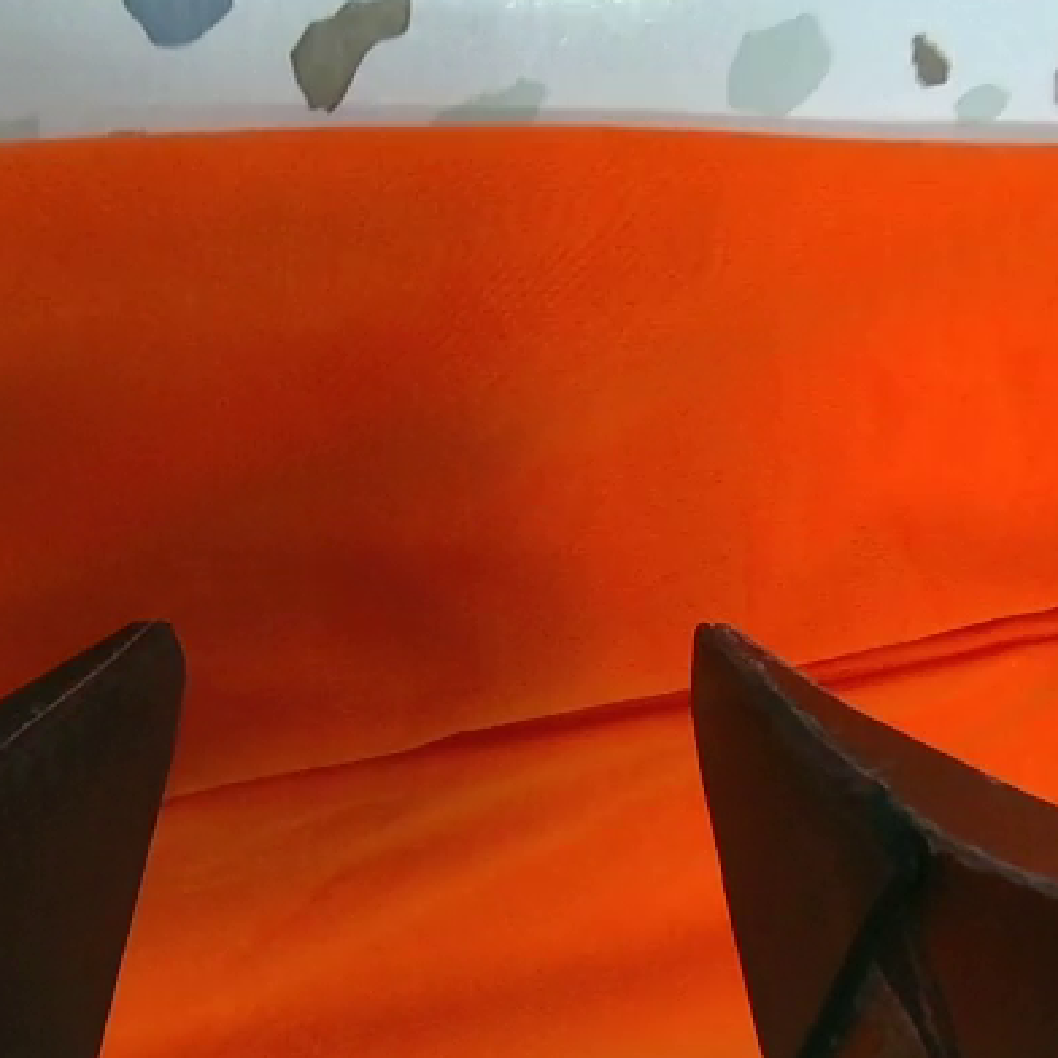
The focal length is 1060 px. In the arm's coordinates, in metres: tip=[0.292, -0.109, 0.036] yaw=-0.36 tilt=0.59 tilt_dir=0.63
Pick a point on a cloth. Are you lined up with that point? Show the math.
Cloth: pixel (433, 419)
Going straight down, the gripper lands at: (389, 578)
Error right in the picture ~ 0.008 m
Error up in the picture ~ 0.025 m
Picture right, in the arm's axes = (cos(yaw), sin(yaw)) = (cos(-0.36), sin(-0.36)) = (0.936, -0.352)
Picture up, in the arm's axes = (-sin(yaw), cos(yaw)) = (0.352, 0.936)
Move = error right * picture right + error up * picture up = 0.008 * (0.936, -0.352) + 0.025 * (0.352, 0.936) = (0.016, 0.021) m
Goal = tip + move = (0.292, -0.109) + (0.016, 0.021) = (0.308, -0.088) m
Distance to move = sqrt(0.016**2 + 0.021**2) = 0.026 m
Lined up (within 0.02 m)? 0.026 >= 0.02, so no
